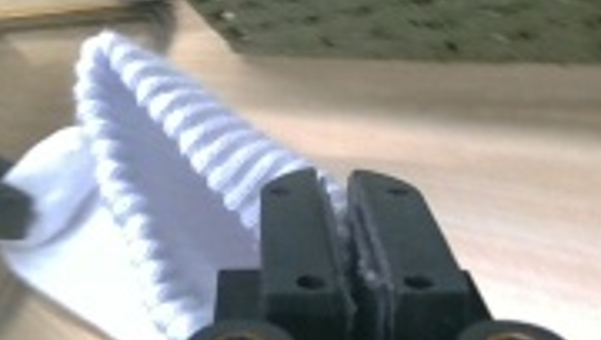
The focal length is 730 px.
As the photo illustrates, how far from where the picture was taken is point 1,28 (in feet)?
1.691

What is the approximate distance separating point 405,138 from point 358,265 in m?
0.154

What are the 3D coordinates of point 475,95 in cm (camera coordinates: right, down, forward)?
(5.7, -2.4, 24.0)

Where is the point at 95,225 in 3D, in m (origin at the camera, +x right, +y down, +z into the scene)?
(-0.087, 0.023, 0.303)

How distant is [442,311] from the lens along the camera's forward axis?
0.081 meters

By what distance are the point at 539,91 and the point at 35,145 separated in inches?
10.99

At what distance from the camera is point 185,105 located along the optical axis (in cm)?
19.0

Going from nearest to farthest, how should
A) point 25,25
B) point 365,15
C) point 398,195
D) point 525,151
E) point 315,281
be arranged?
point 315,281
point 398,195
point 525,151
point 365,15
point 25,25

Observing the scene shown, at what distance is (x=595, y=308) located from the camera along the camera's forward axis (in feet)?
0.598

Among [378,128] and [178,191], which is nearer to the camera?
[178,191]

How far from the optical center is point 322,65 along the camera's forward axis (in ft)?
0.959

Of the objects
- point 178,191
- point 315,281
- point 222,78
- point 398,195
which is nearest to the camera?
point 315,281

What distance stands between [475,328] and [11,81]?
1.442ft

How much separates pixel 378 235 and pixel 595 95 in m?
0.145

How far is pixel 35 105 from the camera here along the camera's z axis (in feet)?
1.380

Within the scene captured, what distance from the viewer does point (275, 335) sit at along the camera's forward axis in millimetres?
73

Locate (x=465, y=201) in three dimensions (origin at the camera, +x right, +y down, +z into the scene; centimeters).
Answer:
(4.9, 1.0, 22.0)

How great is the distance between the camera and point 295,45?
0.294 metres

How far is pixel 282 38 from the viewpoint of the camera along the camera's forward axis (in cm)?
29.5

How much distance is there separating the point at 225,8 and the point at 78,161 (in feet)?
0.297

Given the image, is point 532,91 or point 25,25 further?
point 25,25

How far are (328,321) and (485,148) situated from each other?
156mm

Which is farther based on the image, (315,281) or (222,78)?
(222,78)
